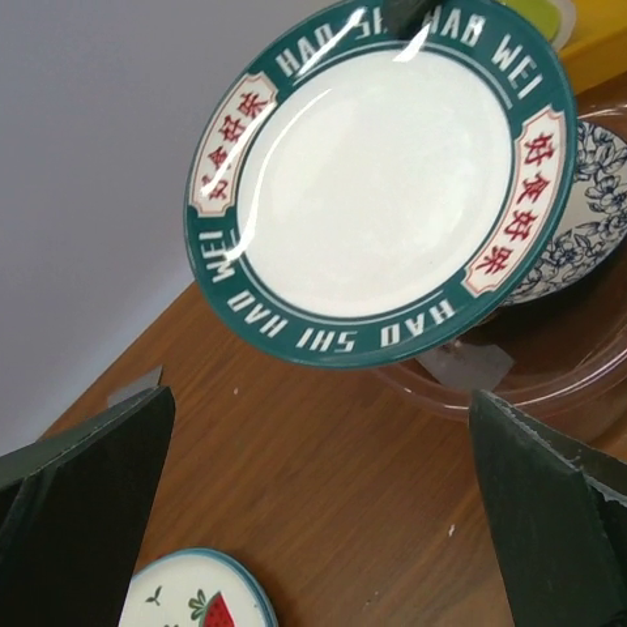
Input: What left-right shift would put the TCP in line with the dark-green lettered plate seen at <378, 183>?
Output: 25 millimetres right
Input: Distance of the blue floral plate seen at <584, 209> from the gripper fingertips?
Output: 358 millimetres
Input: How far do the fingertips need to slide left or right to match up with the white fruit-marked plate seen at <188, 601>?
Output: 124 millimetres left
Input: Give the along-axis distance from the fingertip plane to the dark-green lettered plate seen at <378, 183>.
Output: 142 millimetres
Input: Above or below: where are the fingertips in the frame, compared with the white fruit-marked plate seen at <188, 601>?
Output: above
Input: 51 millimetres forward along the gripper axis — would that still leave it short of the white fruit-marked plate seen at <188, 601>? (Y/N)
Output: N
